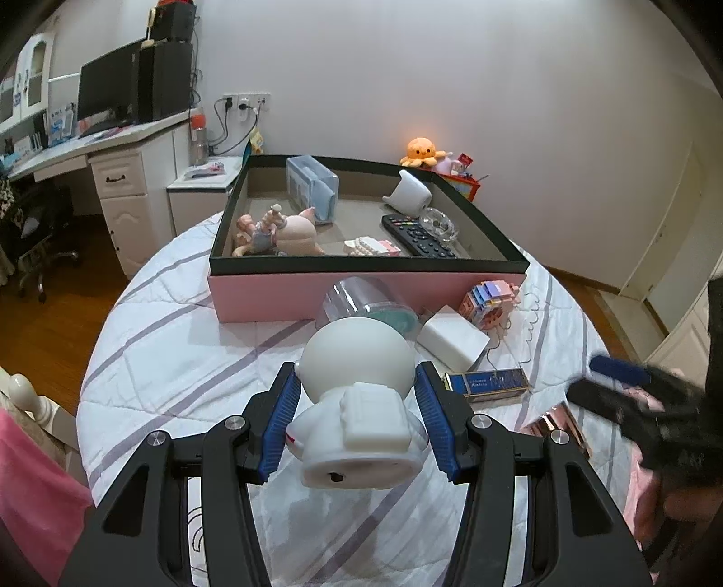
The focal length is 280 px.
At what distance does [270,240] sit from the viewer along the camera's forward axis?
0.780ft

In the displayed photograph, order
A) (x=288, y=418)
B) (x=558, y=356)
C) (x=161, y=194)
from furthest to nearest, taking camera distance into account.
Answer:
1. (x=161, y=194)
2. (x=558, y=356)
3. (x=288, y=418)

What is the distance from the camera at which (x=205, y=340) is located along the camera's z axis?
17.8cm

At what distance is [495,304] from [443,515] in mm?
163

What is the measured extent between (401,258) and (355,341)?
4.36 inches

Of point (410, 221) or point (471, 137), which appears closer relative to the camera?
point (410, 221)

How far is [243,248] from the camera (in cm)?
23.4

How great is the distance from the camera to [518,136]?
1.153 metres

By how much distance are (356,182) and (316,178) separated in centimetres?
11.8

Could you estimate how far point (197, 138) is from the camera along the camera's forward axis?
3.297ft

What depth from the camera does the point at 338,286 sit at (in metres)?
0.181

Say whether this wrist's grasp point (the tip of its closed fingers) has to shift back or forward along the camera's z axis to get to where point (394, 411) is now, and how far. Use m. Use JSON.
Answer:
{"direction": "back", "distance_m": 0.056}

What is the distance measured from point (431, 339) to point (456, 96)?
1385 millimetres

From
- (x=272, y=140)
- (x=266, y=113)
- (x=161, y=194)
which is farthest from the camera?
(x=272, y=140)

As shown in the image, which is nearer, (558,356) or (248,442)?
(248,442)

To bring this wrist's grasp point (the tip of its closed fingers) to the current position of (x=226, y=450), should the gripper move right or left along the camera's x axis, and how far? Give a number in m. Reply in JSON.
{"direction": "left", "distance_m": 0.034}

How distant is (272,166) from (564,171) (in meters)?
1.828

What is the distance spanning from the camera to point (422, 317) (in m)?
0.234

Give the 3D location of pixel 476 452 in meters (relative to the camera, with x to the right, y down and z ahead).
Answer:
(0.035, 0.045, 0.066)

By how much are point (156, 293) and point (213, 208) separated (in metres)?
1.001

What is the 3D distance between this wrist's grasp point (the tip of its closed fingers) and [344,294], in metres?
0.059

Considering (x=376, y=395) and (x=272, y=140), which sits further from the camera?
(x=272, y=140)

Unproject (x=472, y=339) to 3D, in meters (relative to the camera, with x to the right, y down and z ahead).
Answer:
(0.092, 0.034, 0.202)

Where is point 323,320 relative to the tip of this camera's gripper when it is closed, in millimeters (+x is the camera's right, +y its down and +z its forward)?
(-21, -19, 55)

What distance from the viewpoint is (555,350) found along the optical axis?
0.232 m

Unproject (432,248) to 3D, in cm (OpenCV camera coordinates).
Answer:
(8.4, -5.2, 28.7)

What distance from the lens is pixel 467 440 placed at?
7.1 cm
